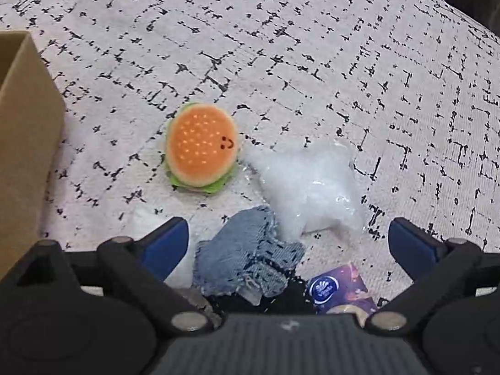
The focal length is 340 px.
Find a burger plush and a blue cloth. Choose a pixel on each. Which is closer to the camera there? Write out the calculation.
Burger plush: pixel (202, 139), depth ~ 21.7 cm
Blue cloth: pixel (246, 255), depth ~ 17.6 cm
Depths: 17.6 < 21.7
Closer: blue cloth
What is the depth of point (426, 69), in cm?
36.4
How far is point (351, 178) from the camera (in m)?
0.243
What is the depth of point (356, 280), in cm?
19.9
